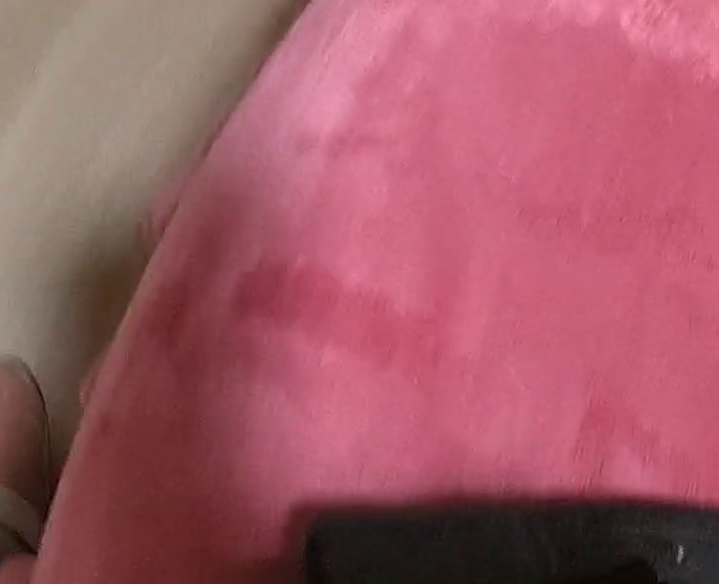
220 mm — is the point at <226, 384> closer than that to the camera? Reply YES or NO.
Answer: YES.
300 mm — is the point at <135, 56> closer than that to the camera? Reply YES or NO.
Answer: NO.
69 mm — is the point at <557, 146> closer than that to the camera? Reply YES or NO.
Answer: NO.
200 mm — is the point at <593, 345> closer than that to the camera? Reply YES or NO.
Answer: YES.
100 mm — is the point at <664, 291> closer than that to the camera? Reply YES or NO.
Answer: NO.
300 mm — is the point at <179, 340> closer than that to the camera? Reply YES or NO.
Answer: YES.
